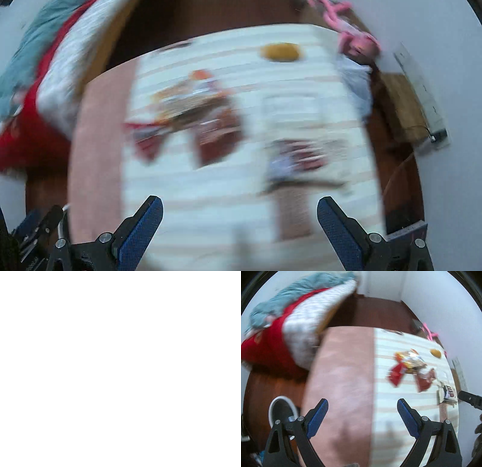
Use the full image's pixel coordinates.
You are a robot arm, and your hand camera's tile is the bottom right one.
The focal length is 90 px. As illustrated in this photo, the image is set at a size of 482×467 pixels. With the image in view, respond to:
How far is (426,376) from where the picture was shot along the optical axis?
0.812 feet

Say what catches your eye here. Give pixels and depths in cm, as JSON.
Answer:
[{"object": "striped white cloth", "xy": [399, 391], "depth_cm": 24.5}]

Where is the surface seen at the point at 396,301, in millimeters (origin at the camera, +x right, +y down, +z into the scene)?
(873, -1826, 1711)

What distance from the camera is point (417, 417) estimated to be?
0.229ft

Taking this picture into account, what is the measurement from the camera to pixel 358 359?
286 millimetres

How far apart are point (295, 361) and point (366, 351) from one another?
19.61 inches

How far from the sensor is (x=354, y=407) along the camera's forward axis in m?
0.224

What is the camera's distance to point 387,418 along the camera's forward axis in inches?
8.40

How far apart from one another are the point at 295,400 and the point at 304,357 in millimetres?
435

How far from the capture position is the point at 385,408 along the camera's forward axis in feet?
0.739

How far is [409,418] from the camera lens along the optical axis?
7.8cm

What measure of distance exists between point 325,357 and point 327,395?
0.408ft

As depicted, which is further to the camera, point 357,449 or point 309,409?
point 309,409

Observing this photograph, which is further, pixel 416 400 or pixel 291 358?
pixel 291 358

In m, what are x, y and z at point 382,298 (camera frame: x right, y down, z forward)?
(0.494, -1.847, 1.697)

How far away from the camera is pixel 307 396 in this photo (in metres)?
0.226

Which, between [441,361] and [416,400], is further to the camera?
[441,361]

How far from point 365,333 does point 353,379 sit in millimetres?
199
